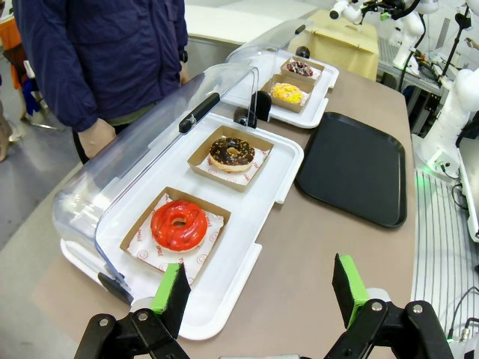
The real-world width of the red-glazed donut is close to 0.089m.
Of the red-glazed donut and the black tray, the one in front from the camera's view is the red-glazed donut.
